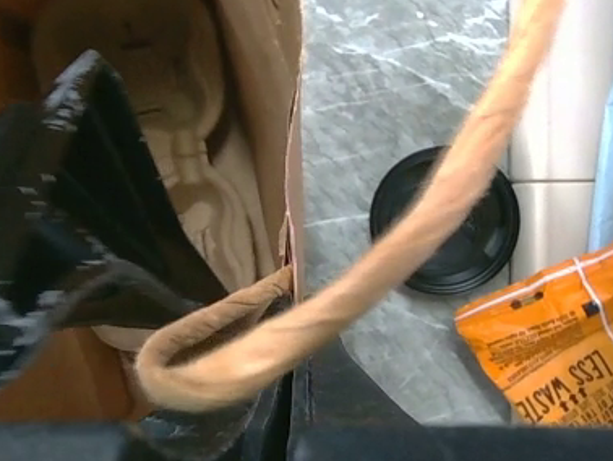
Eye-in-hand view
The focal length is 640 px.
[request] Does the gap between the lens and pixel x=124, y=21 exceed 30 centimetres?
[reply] Yes
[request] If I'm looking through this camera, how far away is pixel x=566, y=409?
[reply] About 37.4 centimetres
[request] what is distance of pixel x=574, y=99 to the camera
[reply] About 39.4 centimetres
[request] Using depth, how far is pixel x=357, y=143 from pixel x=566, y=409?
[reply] About 20.9 centimetres
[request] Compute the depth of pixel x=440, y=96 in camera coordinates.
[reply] About 42.2 centimetres
